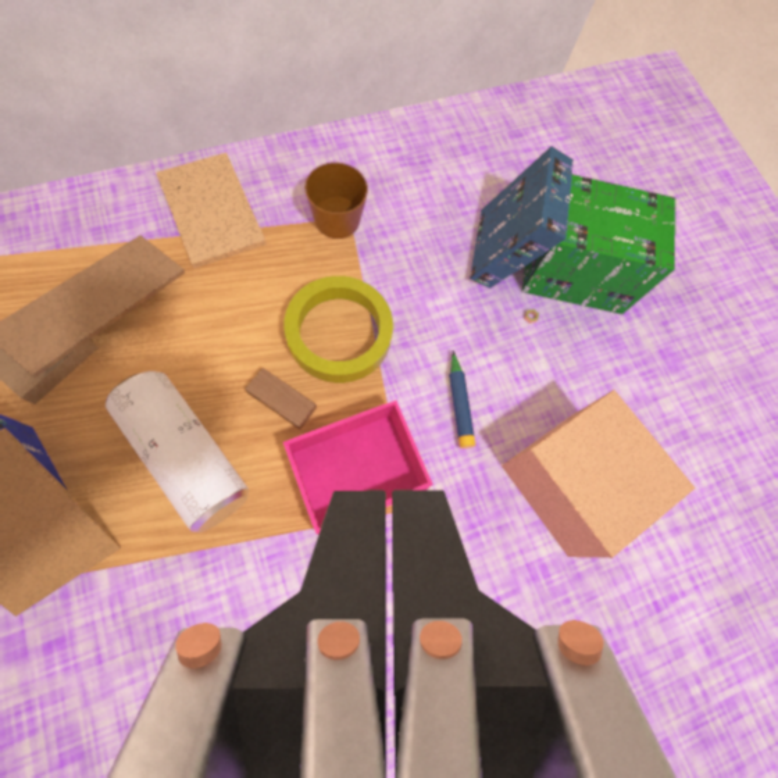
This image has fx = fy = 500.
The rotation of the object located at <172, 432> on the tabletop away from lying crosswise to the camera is 51°.
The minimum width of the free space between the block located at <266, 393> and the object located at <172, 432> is 1.9 inches.
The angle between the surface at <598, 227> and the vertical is 90°.
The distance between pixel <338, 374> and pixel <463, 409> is 4.7 inches.
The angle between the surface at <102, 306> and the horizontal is 11°.
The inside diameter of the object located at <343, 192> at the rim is 2.3 inches.
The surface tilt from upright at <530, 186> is 21°.
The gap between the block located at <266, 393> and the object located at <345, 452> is 0.6 inches.
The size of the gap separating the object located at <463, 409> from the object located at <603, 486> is 1.2 inches.
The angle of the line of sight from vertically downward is 19°.
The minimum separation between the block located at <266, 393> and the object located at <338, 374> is 0.9 inches.
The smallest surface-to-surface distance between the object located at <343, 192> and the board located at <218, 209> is 2.1 inches.
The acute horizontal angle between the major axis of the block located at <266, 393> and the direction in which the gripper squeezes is 34°.
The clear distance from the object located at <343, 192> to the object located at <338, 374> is 2.1 inches.
